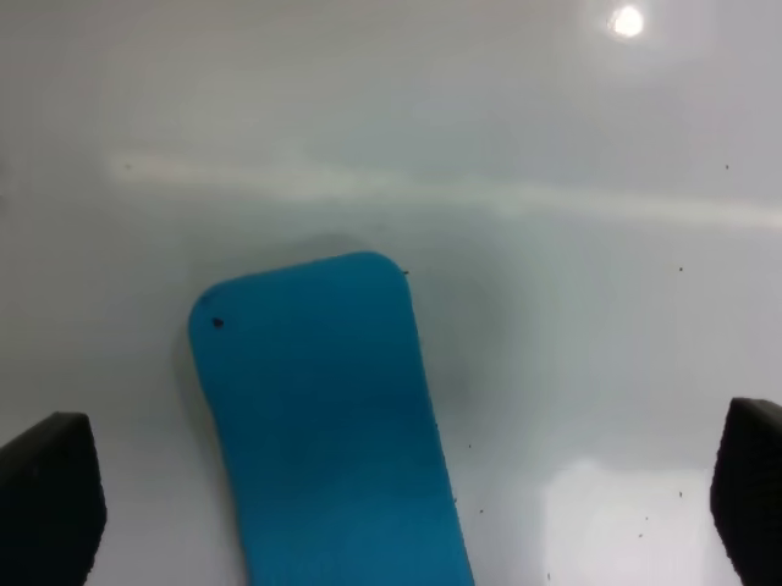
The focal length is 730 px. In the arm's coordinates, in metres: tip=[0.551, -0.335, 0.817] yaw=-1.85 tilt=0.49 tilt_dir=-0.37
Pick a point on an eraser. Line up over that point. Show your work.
Eraser: at (329, 426)
Where the gripper would land: (396, 450)
Error right in the picture ≈ -0.016 m
Error up in the picture ≈ 0.006 m
Picture right, in the arm's axes = (cos(yaw), sin(yaw)) = (cos(-1.85), sin(-1.85)) = (-0.276, -0.961)
Picture up, in the arm's axes = (-sin(yaw), cos(yaw)) = (0.961, -0.276)
Move = error right × picture right + error up × picture up = -0.016 × (-0.276, -0.961) + 0.006 × (0.961, -0.276) = (0.010, 0.014) m
Target = tip + move = (0.551, -0.335) + (0.010, 0.014) = (0.561, -0.321) m
Distance to move = √(0.010² + 0.014²) = 0.017 m
Lined up to begin with (within 0.02 m)? 0.017 < 0.02, so yes
